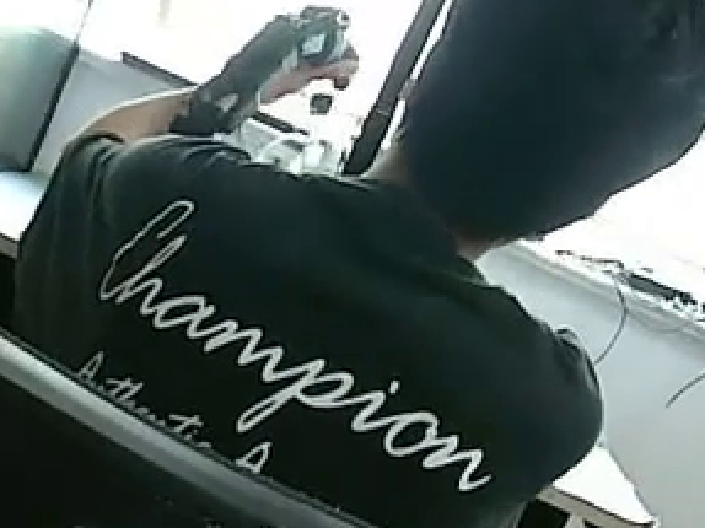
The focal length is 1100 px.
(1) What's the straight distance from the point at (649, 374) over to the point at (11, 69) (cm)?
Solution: 133
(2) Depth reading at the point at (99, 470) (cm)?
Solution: 47
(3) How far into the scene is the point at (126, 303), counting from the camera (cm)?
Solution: 83
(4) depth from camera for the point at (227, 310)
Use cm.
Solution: 82
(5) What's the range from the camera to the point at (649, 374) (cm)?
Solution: 225
